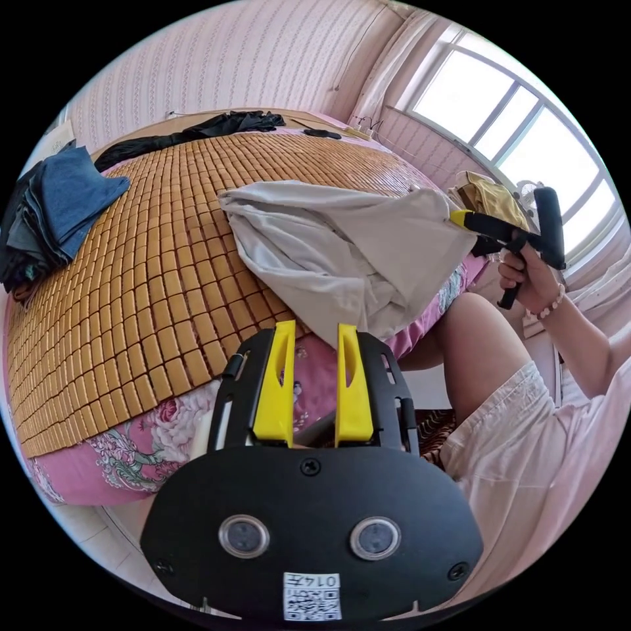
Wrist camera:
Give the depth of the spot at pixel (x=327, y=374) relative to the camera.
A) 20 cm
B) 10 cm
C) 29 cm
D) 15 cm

C

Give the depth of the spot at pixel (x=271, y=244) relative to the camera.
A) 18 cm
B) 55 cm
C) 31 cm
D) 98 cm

C

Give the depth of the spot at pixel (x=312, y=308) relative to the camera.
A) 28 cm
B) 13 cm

A

